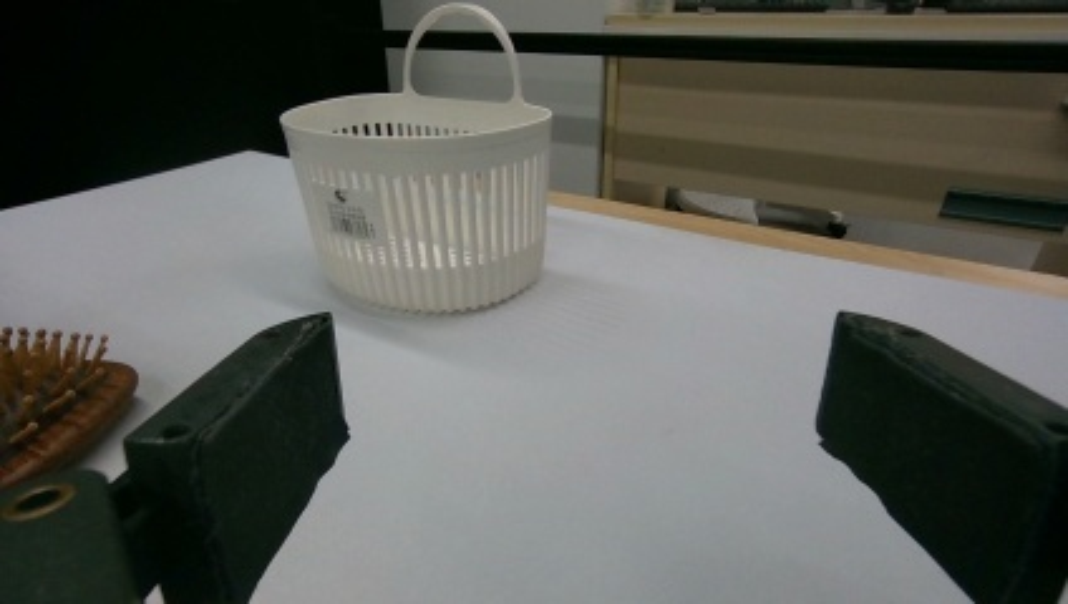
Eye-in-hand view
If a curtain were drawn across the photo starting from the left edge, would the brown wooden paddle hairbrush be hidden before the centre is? Yes
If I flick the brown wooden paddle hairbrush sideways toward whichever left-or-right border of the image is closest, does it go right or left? Left
